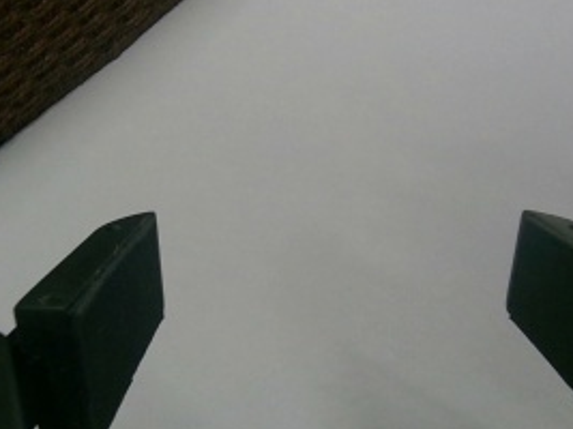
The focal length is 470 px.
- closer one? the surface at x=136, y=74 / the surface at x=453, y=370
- The surface at x=453, y=370.
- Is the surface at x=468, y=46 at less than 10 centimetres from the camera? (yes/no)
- No.
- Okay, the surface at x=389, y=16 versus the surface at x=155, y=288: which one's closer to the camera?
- The surface at x=155, y=288.
